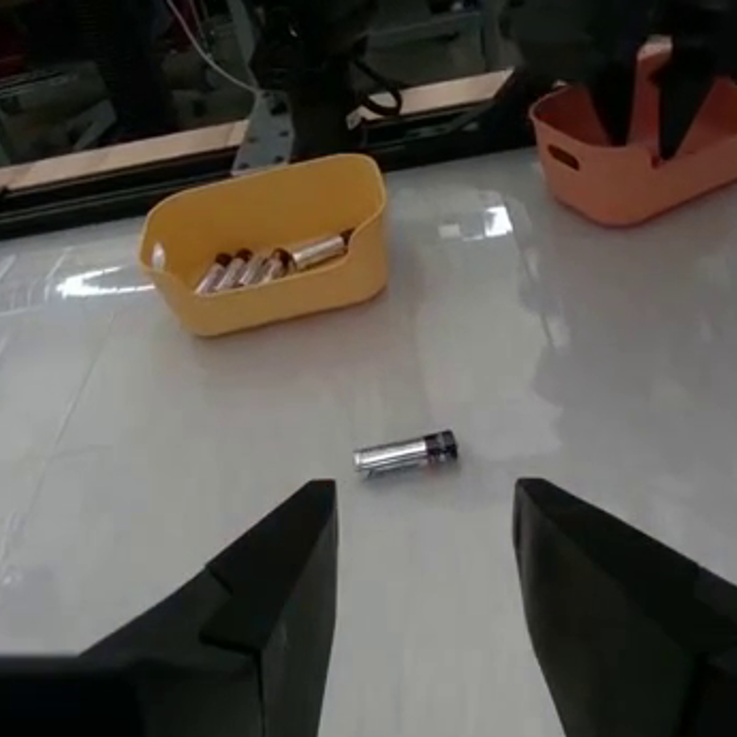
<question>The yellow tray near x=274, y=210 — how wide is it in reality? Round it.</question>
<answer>approximately 14 cm</answer>
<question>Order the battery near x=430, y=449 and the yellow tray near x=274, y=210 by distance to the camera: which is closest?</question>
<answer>the battery</answer>
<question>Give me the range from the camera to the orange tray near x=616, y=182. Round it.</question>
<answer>approximately 41 cm</answer>
